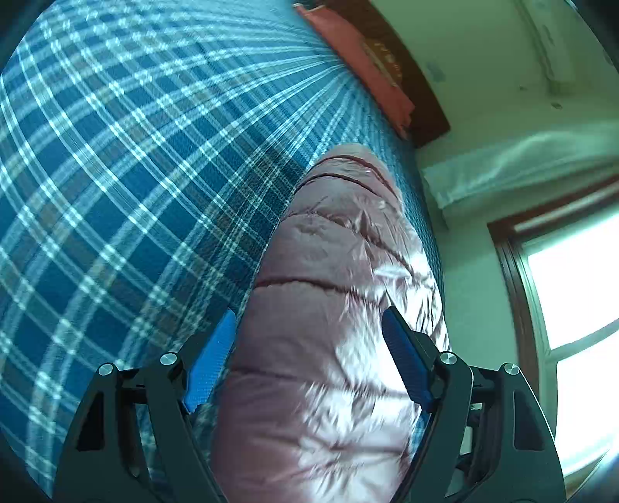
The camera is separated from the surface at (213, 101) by 19.4 cm.
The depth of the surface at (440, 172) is 80.8 cm.
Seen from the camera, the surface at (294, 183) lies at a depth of 27.1 cm.
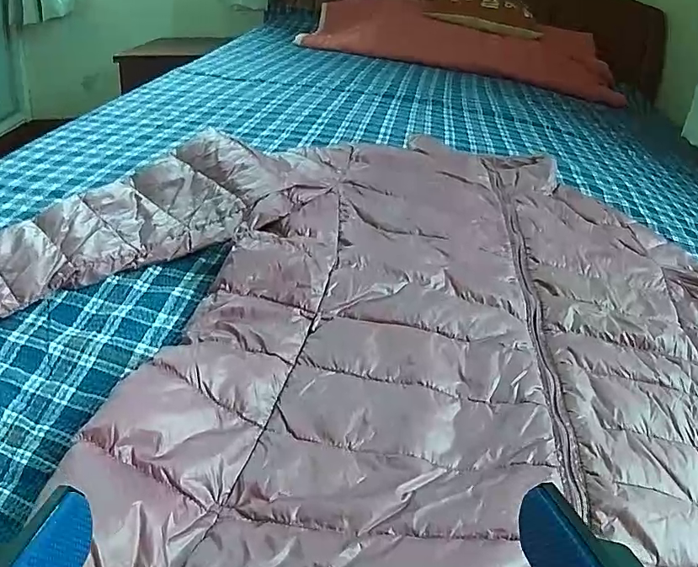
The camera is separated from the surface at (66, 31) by 195.0 cm.
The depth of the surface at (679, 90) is 151.6 cm.
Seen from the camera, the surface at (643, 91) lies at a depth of 166.6 cm.
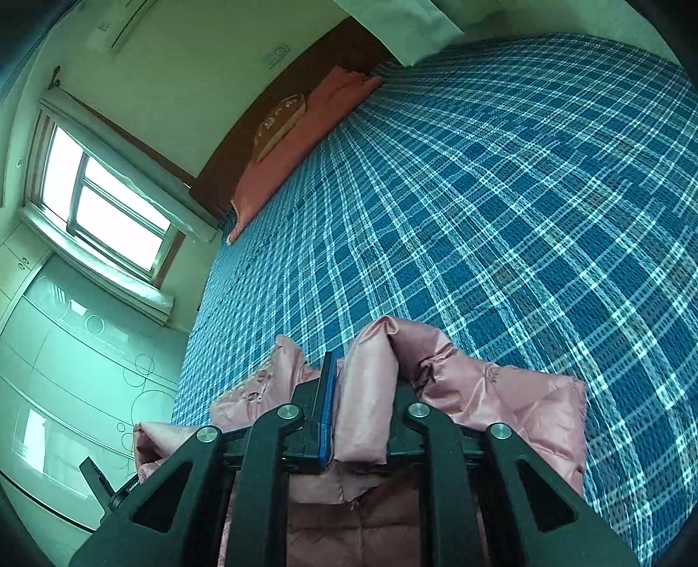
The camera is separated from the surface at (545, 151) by 16.7 cm.
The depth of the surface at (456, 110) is 31.0 cm.
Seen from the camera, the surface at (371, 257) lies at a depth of 28.4 cm.
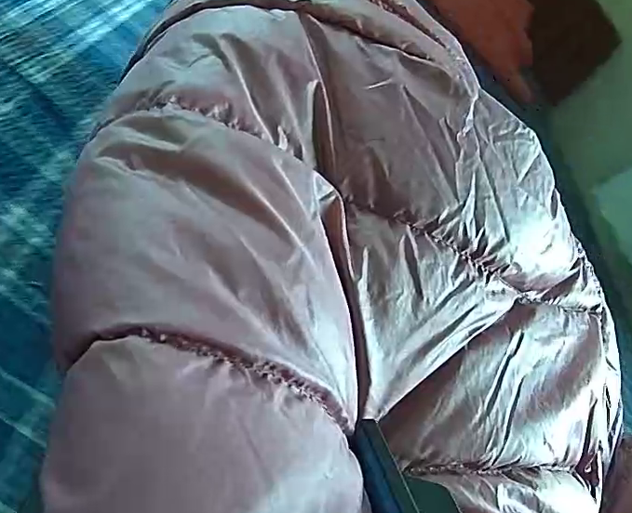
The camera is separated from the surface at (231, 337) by 9.5 cm.
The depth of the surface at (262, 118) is 12.8 cm.
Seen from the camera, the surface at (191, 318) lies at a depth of 9.4 cm.
